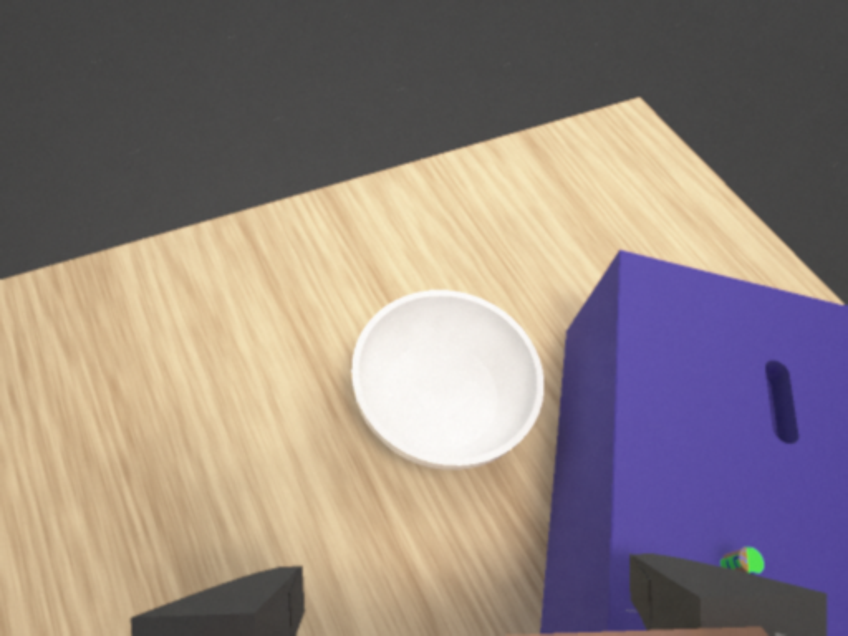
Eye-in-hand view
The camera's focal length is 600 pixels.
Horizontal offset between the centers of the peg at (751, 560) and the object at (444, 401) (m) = 0.114
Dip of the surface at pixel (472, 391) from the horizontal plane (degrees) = 0
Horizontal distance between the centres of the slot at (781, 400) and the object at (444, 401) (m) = 0.117
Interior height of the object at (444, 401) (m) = 0.022
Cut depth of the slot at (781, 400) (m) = 0.011
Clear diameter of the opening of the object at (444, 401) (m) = 0.076
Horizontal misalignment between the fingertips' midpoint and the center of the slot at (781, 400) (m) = 0.136
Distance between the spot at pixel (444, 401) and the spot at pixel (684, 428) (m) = 0.102
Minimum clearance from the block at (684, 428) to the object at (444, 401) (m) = 0.015
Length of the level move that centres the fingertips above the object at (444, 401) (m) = 0.089
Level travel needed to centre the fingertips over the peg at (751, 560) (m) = 0.084
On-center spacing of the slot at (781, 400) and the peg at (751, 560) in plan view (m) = 0.068
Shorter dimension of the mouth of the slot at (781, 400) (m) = 0.010
